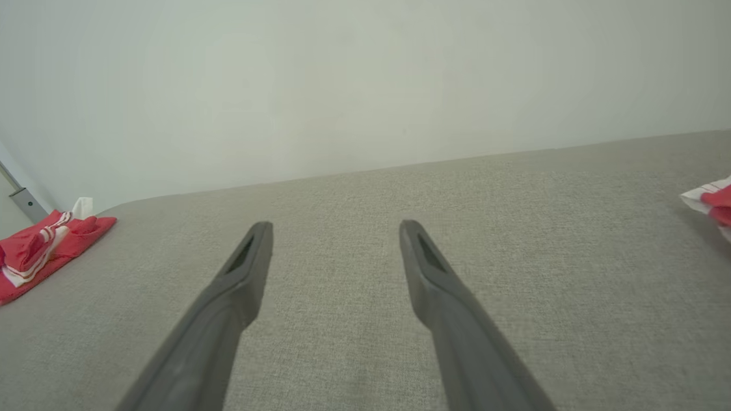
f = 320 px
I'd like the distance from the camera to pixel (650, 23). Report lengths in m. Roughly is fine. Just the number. 0.39
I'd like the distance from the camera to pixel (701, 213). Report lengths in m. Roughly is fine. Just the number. 0.22
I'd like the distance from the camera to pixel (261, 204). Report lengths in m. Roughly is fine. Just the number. 0.38
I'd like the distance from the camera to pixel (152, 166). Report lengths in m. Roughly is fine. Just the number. 0.68
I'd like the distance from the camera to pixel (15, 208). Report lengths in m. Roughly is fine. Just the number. 0.77
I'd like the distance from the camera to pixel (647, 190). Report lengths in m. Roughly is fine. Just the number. 0.26
